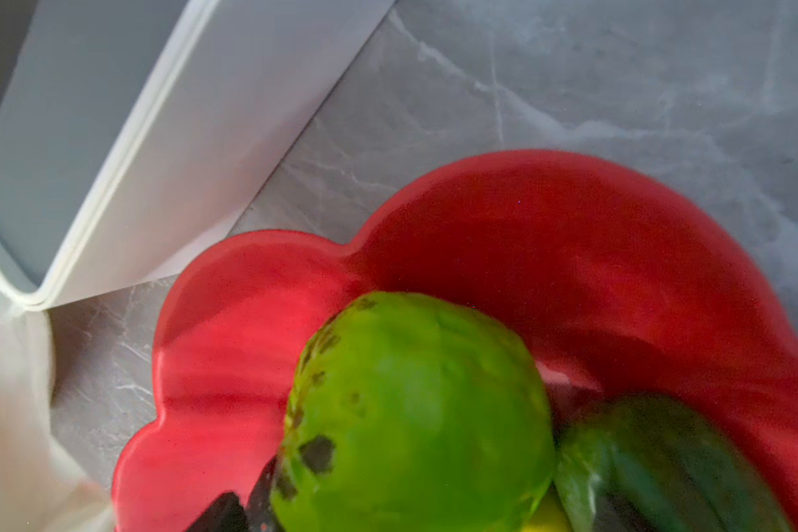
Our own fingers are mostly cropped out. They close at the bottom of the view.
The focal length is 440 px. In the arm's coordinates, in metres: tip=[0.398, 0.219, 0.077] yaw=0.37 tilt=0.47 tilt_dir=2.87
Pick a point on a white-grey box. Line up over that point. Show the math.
White-grey box: pixel (88, 91)
Where the gripper would land: (421, 515)
Gap right in the picture ≈ -0.091 m
Gap up in the picture ≈ 0.087 m
Picture right, in the arm's axes = (cos(yaw), sin(yaw)) = (cos(0.37), sin(0.37)) = (0.932, 0.362)
Picture up, in the arm's axes = (-sin(yaw), cos(yaw)) = (-0.362, 0.932)
Move = gap right * picture right + gap up * picture up = -0.091 * (0.932, 0.362) + 0.087 * (-0.362, 0.932) = (-0.116, 0.048) m
New position = tip + move = (0.398, 0.219) + (-0.116, 0.048) = (0.282, 0.267) m
Length of the move = sqrt((-0.116)^2 + 0.048^2) = 0.126 m
Lined up already (within 0.02 m)? 0.126 >= 0.02, so no
